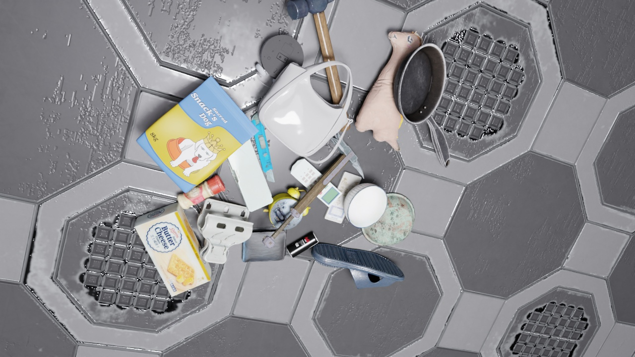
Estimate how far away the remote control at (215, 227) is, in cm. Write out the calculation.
Edges: (214, 214), (215, 244)
Physical size across the view ≈ 7.5 cm
Size in pixels = √((215 - 214)² + (244 - 214)²) = 30 px
Focal length ≈ 460 px
Distance = focal length × physical size / size in pixels = 460 × 7.5 / 30 = 115.0 cm
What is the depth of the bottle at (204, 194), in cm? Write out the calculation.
Edges: (178, 203), (222, 181)
Physical size across the view ≈ 11.6 cm
Size in pixels = √((222 - 178)² + (203 - 181)²) = 49 px
Distance = focal length × physical size / size in pixels = 460 × 11.6 / 49 = 108.9 cm
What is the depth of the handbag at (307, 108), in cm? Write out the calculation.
Edges: (307, 66), (306, 157)
Physical size across the view ≈ 20.5 cm
Size in pixels = √((307 - 306)² + (157 - 66)²) = 91 px
Distance = focal length × physical size / size in pixels = 460 × 20.5 / 91 = 103.6 cm
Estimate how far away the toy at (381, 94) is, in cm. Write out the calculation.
Edges: (399, 31), (376, 140)
Physical size across the view ≈ 26.9 cm
Size in pixels = √((399 - 376)² + (140 - 31)²) = 111 px
Distance = focal length × physical size / size in pixels = 460 × 26.9 / 111 = 111.5 cm
